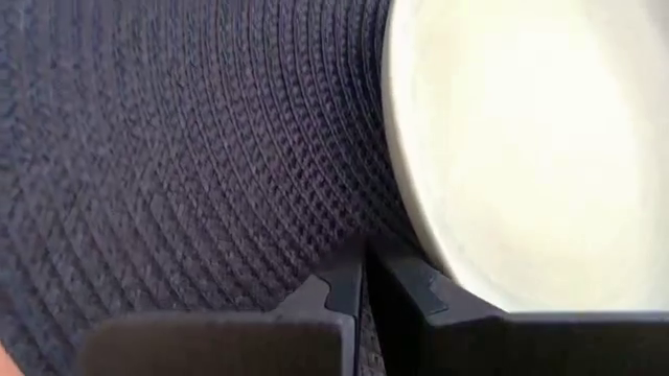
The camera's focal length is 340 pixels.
1. How far does the spot at (52, 114) lie from the point of view of this shot?
(A) 4.2 cm (B) 42.7 cm (C) 19.8 cm (D) 9.2 cm
D
2. How far does the spot at (312, 74) lie from the point of view of this shot?
(A) 23.8 cm (B) 5.7 cm (C) 48.6 cm (D) 11.7 cm
D
3. How far does the spot at (267, 48) lie from the point of view of this shot?
(A) 7.4 cm (B) 11.5 cm
B
4. How far does the spot at (269, 24) lie from the point of view of this shot?
(A) 11.7 cm (B) 3.8 cm (C) 6.6 cm
A
5. How far does the spot at (390, 189) lie from the point of view of this shot?
(A) 11.7 cm (B) 7.4 cm
A
6. How far does the spot at (318, 213) lie from the point of view of this shot?
(A) 34.2 cm (B) 11.3 cm (C) 16.3 cm (D) 23.6 cm
B
7. How far is the spot at (224, 243) from me, looking through this camera?
(A) 10.2 cm (B) 37.3 cm (C) 19.5 cm (D) 5.3 cm
A
8. Distance, the spot at (52, 114) to the spot at (267, 48)?
(A) 6.5 cm (B) 1.5 cm (C) 2.4 cm (D) 3.9 cm
A
